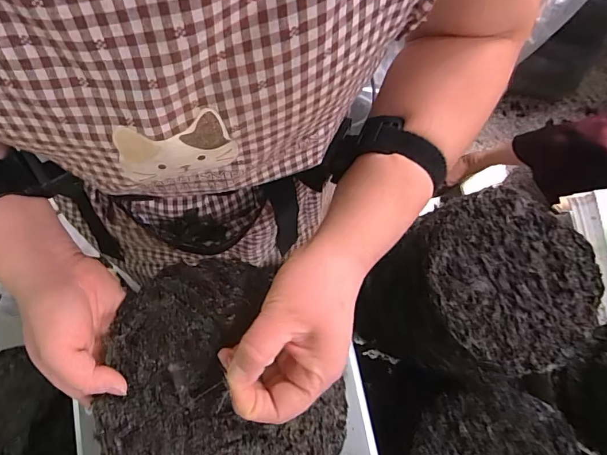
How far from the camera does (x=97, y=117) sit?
0.640ft

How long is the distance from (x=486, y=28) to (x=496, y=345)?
1.005 ft

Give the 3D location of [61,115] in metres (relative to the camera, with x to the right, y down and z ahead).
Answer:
(-0.120, -0.055, 0.192)

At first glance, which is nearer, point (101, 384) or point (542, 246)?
point (101, 384)

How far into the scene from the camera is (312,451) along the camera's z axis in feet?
1.062

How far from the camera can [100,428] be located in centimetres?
28.0

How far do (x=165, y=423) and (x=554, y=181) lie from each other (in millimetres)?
1146

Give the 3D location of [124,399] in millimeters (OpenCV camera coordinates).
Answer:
(-136, 130, 293)

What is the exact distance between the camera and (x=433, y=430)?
1.801 feet

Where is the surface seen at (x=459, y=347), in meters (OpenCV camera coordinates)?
(0.159, 0.127, 0.458)

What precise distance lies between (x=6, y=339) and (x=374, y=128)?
682 millimetres

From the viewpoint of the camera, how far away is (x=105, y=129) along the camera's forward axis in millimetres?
200

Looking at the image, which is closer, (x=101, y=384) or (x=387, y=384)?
(x=101, y=384)

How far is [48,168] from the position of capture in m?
0.304

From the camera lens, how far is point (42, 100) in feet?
0.601

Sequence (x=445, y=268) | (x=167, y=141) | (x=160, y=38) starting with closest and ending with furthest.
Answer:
(x=160, y=38), (x=167, y=141), (x=445, y=268)

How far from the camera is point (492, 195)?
1.625 ft

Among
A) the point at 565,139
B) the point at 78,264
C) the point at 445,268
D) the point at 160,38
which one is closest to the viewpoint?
the point at 160,38

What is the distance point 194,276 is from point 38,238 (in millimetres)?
126

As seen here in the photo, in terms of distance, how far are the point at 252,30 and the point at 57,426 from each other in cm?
64.3

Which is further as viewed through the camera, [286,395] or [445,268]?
[445,268]

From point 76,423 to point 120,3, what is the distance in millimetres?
451

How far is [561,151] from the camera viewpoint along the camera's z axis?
1150 millimetres
